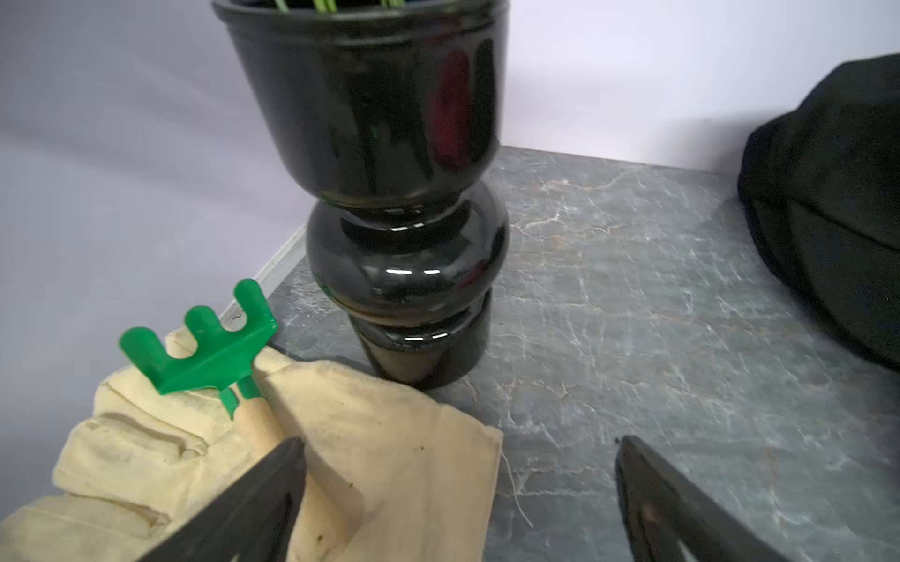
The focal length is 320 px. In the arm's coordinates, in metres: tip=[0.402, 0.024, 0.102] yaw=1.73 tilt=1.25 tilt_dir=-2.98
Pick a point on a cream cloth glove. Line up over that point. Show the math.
Cream cloth glove: at (401, 457)
Spot straight below the gripper: (457, 516)
Gap right in the picture ~ -0.030 m
Gap up in the picture ~ 0.025 m
Picture right, in the arm's axes = (cos(yaw), sin(yaw)) = (cos(1.73), sin(1.73)) = (-0.159, 0.987)
Picture up, in the arm's axes = (-sin(yaw), cos(yaw)) = (-0.987, -0.159)
Move = gap right * picture right + gap up * picture up = -0.030 * (-0.159, 0.987) + 0.025 * (-0.987, -0.159) = (-0.020, -0.034) m
Target = tip + move = (0.402, 0.024) + (-0.020, -0.034) = (0.382, -0.010) m
Length of the move = sqrt((-0.020)**2 + (-0.034)**2) = 0.039 m
Lined up before the move (within 0.02 m)? 0.039 >= 0.02, so no
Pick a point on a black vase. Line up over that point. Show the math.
Black vase: at (379, 86)
Spot straight below the gripper: (457, 516)
Gap right in the picture ~ -0.017 m
Gap up in the picture ~ 0.062 m
Picture right, in the arm's axes = (cos(yaw), sin(yaw)) = (cos(1.73), sin(1.73)) = (-0.159, 0.987)
Picture up, in the arm's axes = (-sin(yaw), cos(yaw)) = (-0.987, -0.159)
Move = gap right * picture right + gap up * picture up = -0.017 * (-0.159, 0.987) + 0.062 * (-0.987, -0.159) = (-0.058, -0.027) m
Target = tip + move = (0.402, 0.024) + (-0.058, -0.027) = (0.344, -0.003) m
Length of the move = sqrt((-0.058)**2 + (-0.027)**2) = 0.064 m
Lined up before the move (within 0.02 m)? 0.064 >= 0.02, so no
